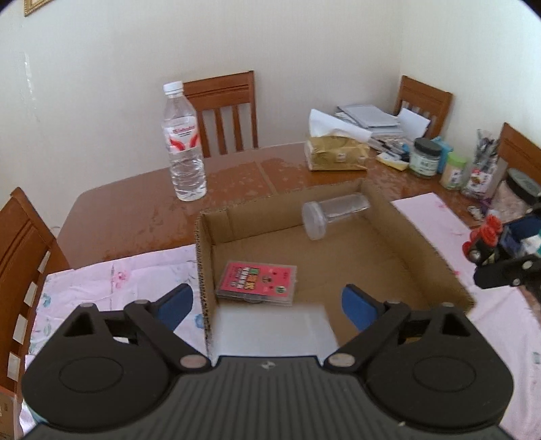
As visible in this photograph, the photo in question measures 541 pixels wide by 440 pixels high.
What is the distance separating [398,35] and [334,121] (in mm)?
1275

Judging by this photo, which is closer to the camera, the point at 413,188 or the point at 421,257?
the point at 421,257

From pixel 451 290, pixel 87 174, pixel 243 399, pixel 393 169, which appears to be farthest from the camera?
pixel 87 174

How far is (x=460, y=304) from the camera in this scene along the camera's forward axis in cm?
19.8

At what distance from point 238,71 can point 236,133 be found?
30.9 centimetres

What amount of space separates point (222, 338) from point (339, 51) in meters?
1.394

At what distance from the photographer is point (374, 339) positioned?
0.068 m

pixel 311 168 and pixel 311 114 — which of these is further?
pixel 311 168

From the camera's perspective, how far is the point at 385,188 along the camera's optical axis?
46.9 centimetres

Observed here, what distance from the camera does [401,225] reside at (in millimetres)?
291

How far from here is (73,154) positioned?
37.98 inches

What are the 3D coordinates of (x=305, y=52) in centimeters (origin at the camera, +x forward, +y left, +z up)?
(103.0, -18.7, 86.9)

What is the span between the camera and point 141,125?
102.7cm

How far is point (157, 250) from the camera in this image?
1.215ft

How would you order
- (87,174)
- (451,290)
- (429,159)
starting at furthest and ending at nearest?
(87,174) > (429,159) > (451,290)

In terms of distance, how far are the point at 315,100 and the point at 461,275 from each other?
1.191 m

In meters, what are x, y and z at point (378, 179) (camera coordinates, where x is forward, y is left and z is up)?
(0.493, -0.235, 0.101)

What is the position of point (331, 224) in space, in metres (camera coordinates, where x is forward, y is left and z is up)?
(0.374, -0.096, 0.004)

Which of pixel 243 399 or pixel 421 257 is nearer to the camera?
pixel 243 399

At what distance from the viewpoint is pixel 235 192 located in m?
0.477

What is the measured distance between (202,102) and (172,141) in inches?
30.12

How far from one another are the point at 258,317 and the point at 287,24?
49.28 inches

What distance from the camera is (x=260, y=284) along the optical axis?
11.04 inches
